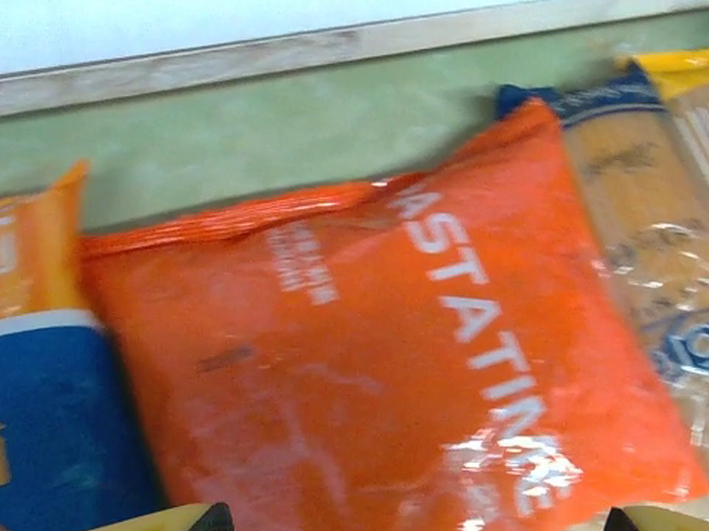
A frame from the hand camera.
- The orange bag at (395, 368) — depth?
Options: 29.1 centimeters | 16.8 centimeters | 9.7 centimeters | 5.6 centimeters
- 16.8 centimeters
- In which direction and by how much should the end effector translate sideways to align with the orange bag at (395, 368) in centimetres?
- 0.8 centimeters to the left.
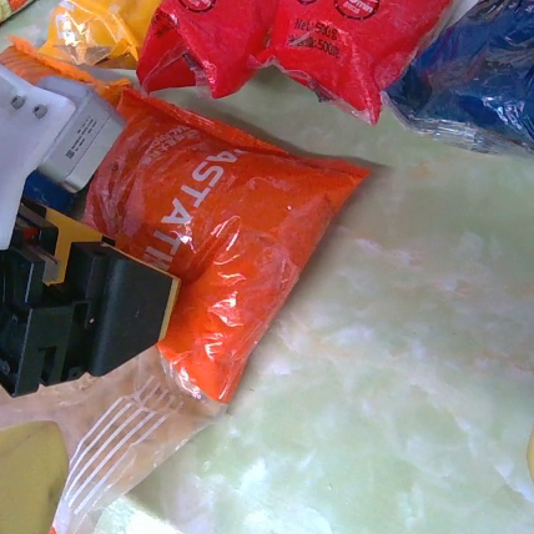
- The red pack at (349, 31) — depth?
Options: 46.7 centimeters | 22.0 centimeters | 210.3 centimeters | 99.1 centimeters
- 22.0 centimeters
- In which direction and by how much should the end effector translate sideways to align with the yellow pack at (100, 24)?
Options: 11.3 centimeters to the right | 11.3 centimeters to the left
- 11.3 centimeters to the left
